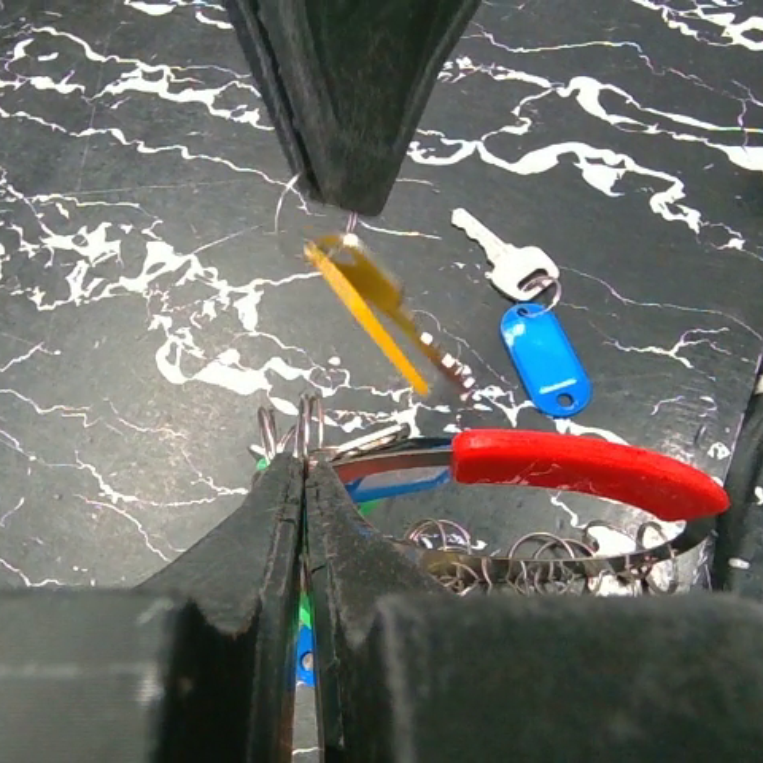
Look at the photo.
**Question:** Seen through the back of a slide of this image, which side holds the blue-tagged key at (538, 345), left or right? Return JSON.
**Answer:** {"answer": "left"}

**Question:** Measured horizontally, which side edge of the photo is a shorter distance from the blue-tagged key at (538, 345): right or left? Return JSON.
**Answer:** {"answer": "right"}

**Question:** Suppose a radar at the camera lens pinged once. Would the echo off the blue-tagged key at (538, 345) arrive before the echo off the red segment? Return JSON.
**Answer:** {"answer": "no"}

**Question:** Scanning the photo from its left edge to its right, does the centre come after or before the red segment? Return JSON.
**Answer:** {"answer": "before"}

